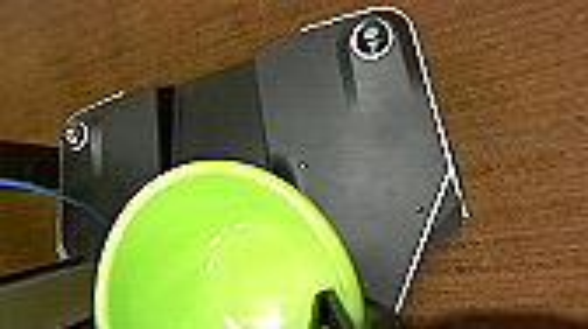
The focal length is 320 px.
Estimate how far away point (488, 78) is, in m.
0.573
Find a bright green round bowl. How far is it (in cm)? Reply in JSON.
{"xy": [222, 253], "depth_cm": 16.7}
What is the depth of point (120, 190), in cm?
54.6
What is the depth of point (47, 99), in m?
0.934
